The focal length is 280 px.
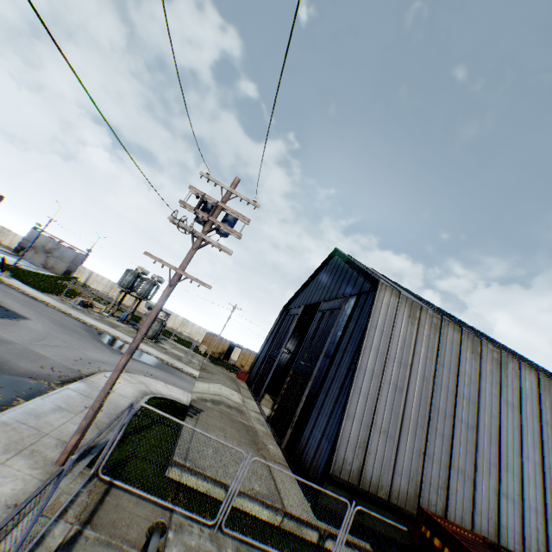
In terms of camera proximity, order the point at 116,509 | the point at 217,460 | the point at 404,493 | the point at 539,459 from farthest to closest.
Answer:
the point at 539,459 → the point at 404,493 → the point at 217,460 → the point at 116,509

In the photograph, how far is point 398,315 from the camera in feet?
49.9

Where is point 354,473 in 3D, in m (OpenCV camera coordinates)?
(3.29, 8.24, 11.49)

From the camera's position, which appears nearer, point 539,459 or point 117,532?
point 117,532

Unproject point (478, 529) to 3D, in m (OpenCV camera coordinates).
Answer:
(8.98, 11.24, 12.25)

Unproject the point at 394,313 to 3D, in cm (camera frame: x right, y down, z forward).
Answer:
(652, 206, 1516)

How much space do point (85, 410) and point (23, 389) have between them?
2.34 meters

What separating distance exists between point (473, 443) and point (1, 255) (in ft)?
192

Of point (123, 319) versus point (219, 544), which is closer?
point (219, 544)

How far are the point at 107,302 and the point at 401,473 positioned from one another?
54.1 m

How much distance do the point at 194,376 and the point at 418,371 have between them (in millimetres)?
20721

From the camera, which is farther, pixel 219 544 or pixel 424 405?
pixel 424 405

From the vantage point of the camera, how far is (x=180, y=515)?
7824mm

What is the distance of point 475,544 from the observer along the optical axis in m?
8.27

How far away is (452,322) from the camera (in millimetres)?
16922

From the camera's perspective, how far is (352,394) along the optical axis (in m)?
12.7

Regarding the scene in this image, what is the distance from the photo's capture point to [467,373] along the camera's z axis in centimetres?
1520

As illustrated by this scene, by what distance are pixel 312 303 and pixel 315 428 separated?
1360cm

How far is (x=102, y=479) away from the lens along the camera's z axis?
762cm

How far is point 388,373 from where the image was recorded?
1371cm

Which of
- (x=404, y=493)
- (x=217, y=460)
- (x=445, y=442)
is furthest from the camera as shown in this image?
(x=445, y=442)

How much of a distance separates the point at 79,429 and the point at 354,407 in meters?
10.4

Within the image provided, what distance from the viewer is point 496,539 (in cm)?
1234
